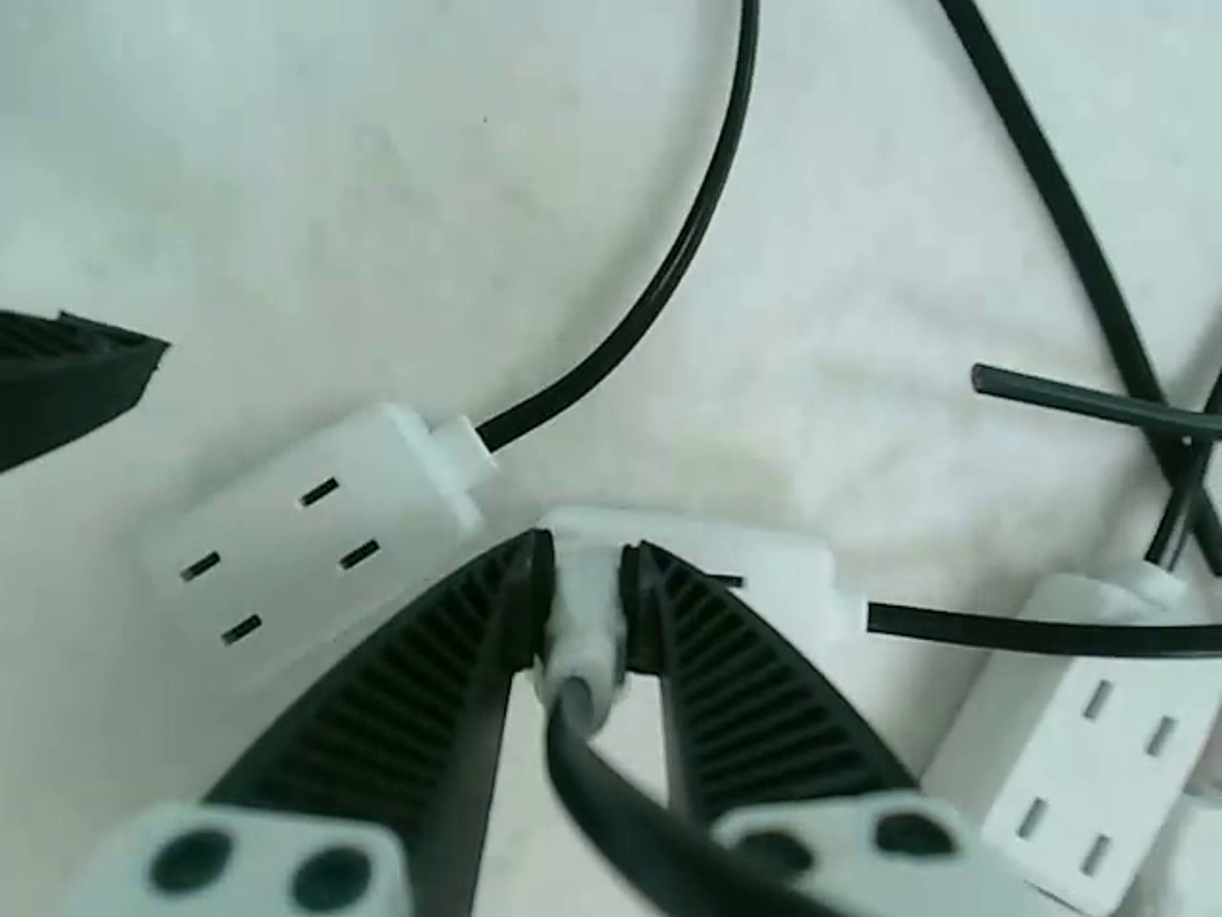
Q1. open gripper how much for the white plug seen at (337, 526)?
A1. 0.03 metres

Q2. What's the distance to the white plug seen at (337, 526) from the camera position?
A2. 0.14 metres

